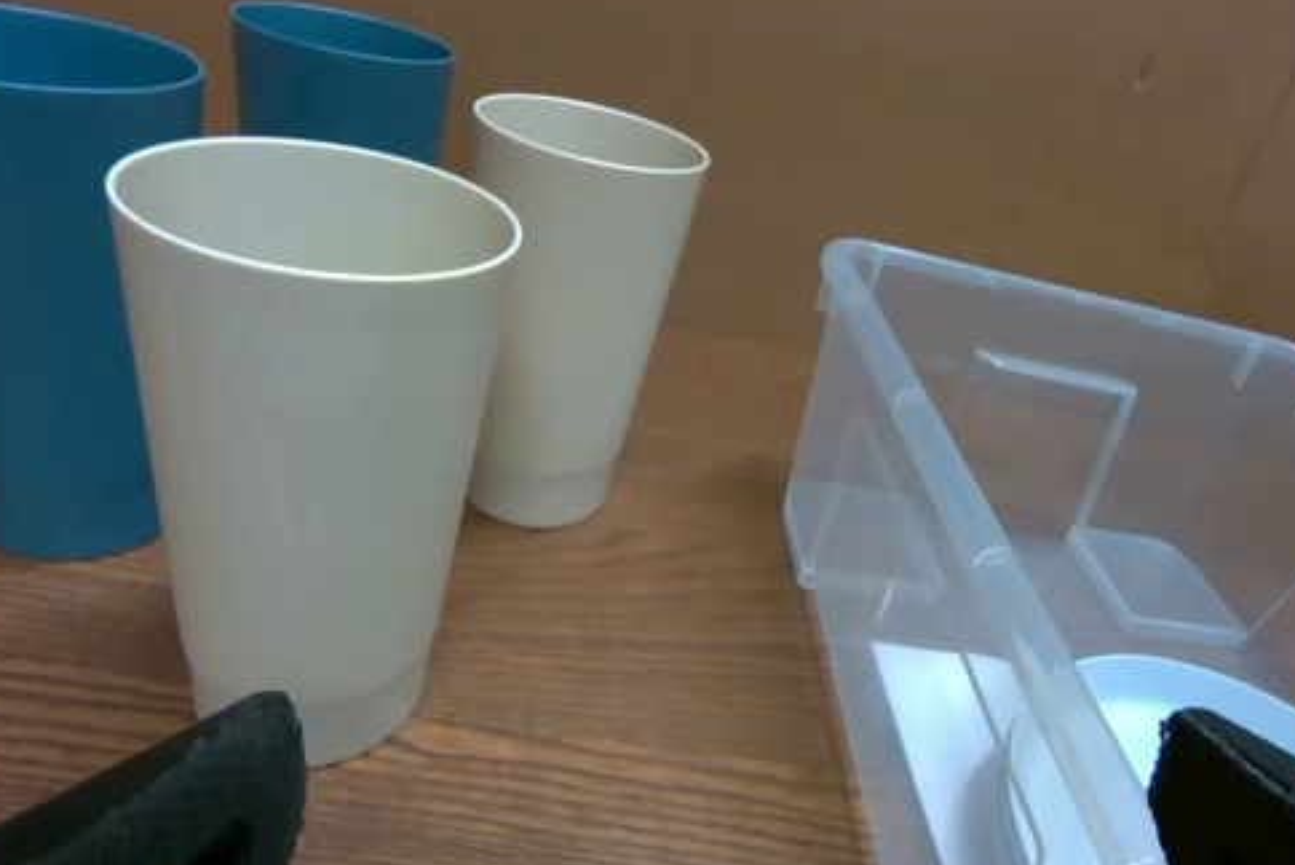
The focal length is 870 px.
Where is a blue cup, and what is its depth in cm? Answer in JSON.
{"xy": [28, 95], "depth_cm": 22.1}
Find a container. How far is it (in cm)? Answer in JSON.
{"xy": [1122, 510], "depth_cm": 48.6}
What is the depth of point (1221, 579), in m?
0.470
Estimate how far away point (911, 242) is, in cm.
60.0
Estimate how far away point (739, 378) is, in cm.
56.4
